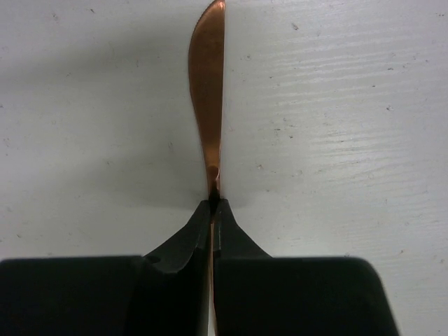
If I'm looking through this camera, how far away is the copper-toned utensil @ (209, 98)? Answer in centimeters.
About 12.4 centimeters.
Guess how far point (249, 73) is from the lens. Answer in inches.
Roughly 4.7 inches from the viewpoint.
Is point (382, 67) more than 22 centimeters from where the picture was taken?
Nope.
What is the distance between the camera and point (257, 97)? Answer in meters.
I'd say 0.124 meters.
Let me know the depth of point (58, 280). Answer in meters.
It's roughly 0.032 meters from the lens.
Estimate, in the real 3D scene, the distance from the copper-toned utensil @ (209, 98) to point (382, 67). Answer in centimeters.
Best guess: 7.5 centimeters.
